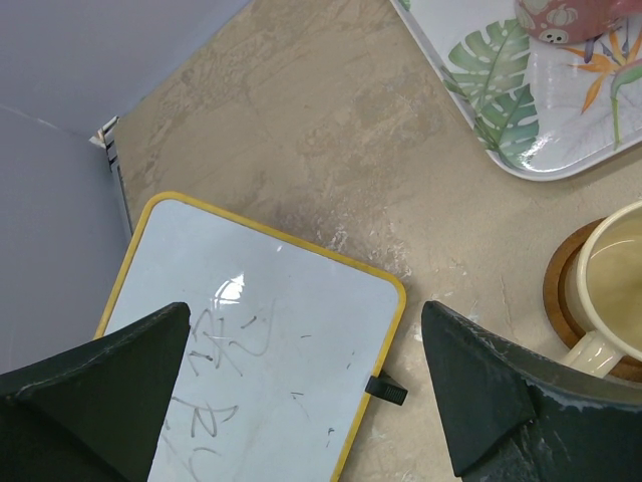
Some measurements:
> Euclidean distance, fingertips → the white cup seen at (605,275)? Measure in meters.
0.22 m.
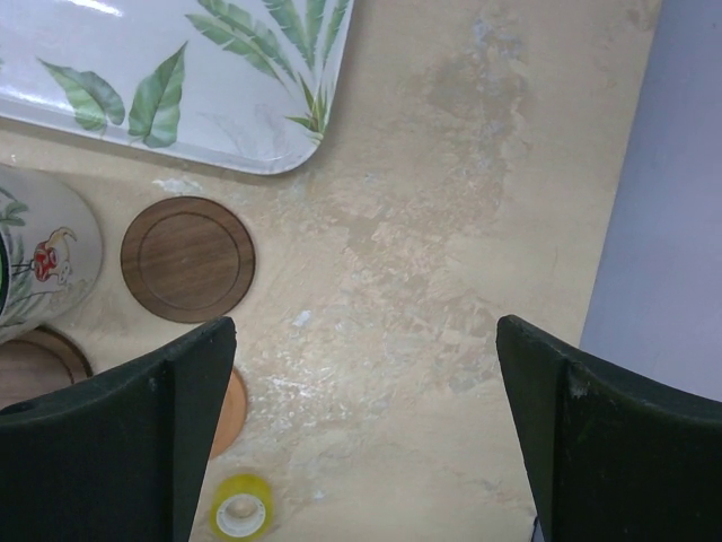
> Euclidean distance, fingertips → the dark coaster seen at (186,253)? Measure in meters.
0.21 m.
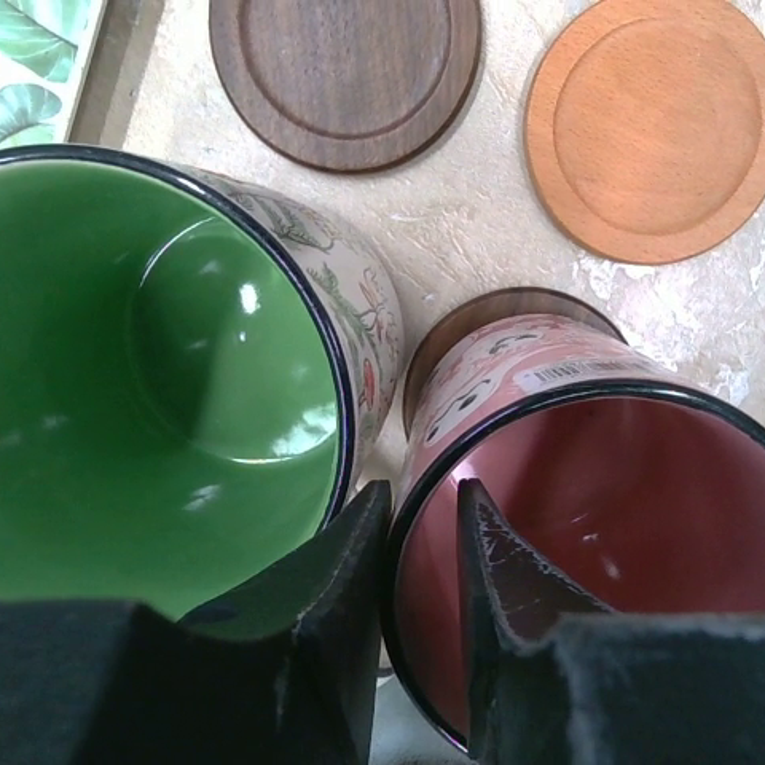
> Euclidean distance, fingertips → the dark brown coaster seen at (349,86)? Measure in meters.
0.14 m.
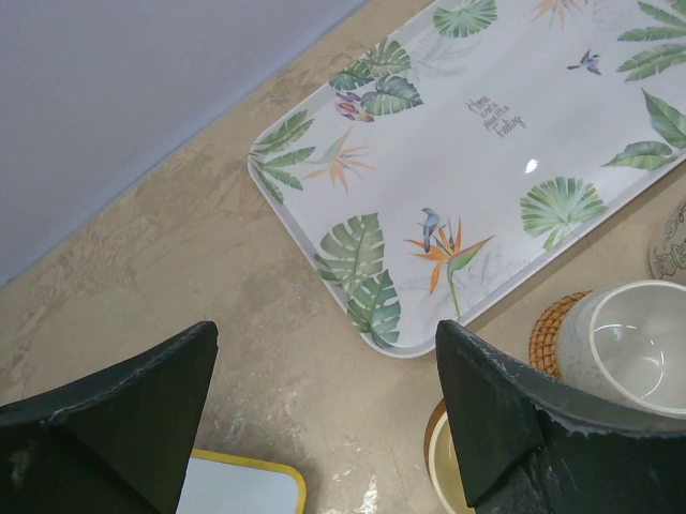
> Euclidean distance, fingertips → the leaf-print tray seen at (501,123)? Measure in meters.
0.35 m.
